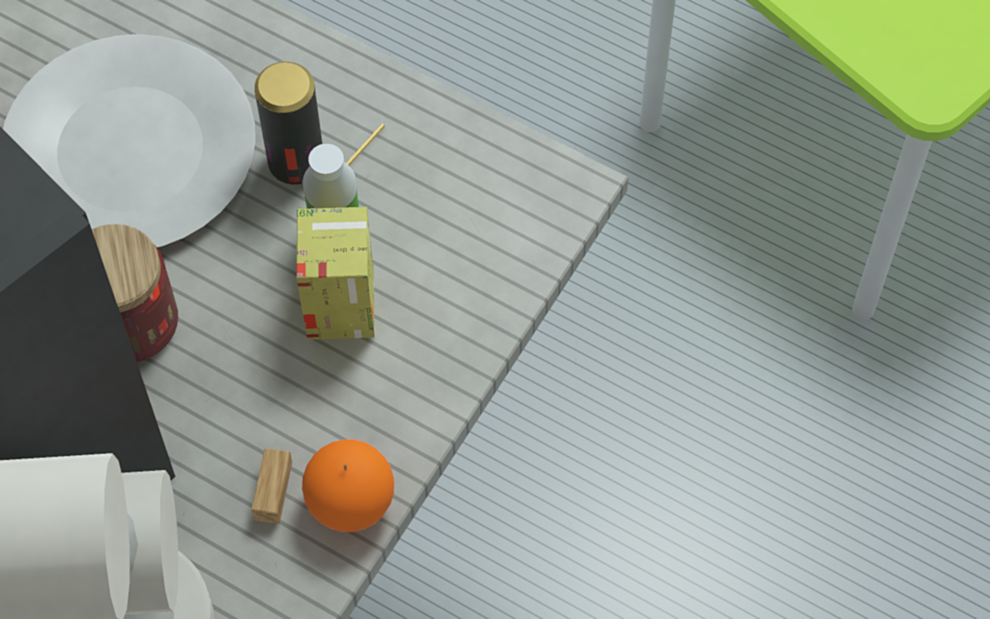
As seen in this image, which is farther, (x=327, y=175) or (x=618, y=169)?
(x=618, y=169)

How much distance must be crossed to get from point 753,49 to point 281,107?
1171mm

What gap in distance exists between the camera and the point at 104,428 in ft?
5.688

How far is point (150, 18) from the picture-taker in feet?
6.950

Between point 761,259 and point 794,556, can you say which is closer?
point 794,556

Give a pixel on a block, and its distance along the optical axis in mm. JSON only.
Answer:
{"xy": [271, 486], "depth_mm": 1870}

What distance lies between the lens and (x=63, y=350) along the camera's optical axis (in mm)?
1597

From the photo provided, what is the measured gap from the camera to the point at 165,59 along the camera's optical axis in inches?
81.96

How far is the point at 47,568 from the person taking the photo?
4.425 feet

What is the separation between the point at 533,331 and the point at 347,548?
0.890 ft

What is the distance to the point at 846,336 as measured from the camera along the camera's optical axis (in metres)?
2.747

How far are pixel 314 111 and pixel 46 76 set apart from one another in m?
0.293

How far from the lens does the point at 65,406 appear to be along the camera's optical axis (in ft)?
5.447

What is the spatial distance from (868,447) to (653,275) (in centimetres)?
34.9

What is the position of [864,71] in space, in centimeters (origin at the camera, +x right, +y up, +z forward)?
(40.1, 25.8, 238.0)

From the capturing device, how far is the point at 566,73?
292.6cm

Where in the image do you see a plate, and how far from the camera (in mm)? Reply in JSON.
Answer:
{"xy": [138, 132], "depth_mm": 2055}

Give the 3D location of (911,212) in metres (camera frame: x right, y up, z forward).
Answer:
(0.538, 0.125, 2.829)
